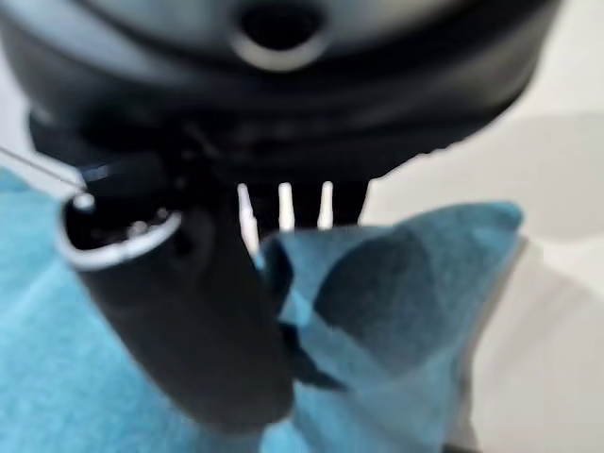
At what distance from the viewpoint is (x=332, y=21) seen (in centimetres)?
3.9

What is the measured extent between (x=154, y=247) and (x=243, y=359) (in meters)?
0.040

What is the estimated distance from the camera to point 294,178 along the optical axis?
69 millimetres

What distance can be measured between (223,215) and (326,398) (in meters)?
0.098

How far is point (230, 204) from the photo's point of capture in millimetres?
69

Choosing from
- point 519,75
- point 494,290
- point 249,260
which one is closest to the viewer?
point 519,75

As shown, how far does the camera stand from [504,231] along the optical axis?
0.146 meters

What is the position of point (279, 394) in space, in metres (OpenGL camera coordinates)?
(-0.007, -0.050, -0.090)

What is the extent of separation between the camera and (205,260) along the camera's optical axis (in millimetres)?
64

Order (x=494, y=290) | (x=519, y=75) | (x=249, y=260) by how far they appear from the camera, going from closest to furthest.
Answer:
(x=519, y=75) → (x=249, y=260) → (x=494, y=290)

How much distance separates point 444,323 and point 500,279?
41mm

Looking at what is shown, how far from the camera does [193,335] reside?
0.226 feet

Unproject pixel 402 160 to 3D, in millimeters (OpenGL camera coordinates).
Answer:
(23, 17, -64)

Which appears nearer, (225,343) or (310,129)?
(310,129)

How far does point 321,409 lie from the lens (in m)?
0.124

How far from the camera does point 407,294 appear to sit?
0.421 feet

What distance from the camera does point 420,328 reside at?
0.129 metres

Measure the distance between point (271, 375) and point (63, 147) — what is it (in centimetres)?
7.6

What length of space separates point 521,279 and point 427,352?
6.0 cm

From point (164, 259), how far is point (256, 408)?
0.197 ft

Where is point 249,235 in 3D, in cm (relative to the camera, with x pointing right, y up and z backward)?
(-2.9, 0.1, -16.2)

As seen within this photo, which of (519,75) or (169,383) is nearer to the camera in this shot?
(519,75)

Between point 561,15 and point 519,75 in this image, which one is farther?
point 561,15
